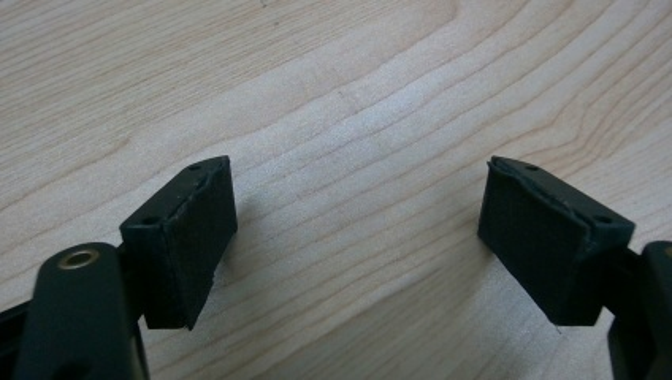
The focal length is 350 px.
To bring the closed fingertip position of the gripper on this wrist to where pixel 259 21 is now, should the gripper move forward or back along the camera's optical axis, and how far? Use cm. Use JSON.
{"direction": "forward", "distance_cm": 2.0}

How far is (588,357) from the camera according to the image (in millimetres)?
98

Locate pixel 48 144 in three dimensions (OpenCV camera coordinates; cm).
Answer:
(-9.7, -1.5, 11.4)

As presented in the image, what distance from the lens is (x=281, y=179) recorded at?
11.2 cm

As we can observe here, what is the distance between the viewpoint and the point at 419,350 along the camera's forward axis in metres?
0.097

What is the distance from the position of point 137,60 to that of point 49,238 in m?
0.068

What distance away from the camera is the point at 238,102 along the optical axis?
0.122 m

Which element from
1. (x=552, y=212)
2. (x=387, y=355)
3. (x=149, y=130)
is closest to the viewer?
(x=552, y=212)

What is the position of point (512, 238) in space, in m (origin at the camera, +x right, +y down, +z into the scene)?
(0.043, 0.012, 0.084)

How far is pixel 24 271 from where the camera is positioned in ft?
0.331

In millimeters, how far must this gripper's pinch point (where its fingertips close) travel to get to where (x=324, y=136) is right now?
29

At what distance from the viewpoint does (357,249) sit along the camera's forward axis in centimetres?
10.6

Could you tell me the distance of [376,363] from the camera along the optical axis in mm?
96

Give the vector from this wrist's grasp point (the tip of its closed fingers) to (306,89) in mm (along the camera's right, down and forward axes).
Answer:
(-20, -44, 10)

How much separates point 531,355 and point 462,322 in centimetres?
2.1

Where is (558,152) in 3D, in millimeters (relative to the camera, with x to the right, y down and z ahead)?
(77, -13, 118)

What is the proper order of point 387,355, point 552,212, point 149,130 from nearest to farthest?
1. point 552,212
2. point 387,355
3. point 149,130

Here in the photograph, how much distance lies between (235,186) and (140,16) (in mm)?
83

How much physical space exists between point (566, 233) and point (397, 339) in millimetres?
54

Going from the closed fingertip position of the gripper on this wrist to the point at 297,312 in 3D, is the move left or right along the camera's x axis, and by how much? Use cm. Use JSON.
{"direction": "left", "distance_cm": 2.1}

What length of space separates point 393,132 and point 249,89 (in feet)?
0.176

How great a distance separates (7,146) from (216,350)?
0.322 ft

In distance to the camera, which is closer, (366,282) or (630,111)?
(366,282)

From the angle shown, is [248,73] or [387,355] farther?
[248,73]

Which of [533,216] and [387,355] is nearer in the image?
[533,216]

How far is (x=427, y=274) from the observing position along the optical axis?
104 mm

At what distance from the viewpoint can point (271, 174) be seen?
11.3 cm
